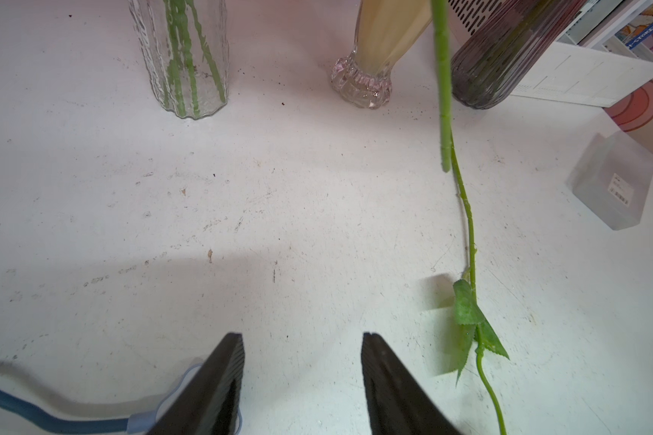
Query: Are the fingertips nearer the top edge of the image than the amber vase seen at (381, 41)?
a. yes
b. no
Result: b.
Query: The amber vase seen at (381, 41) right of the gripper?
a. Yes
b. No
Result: a.
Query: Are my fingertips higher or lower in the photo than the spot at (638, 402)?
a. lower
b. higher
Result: b.
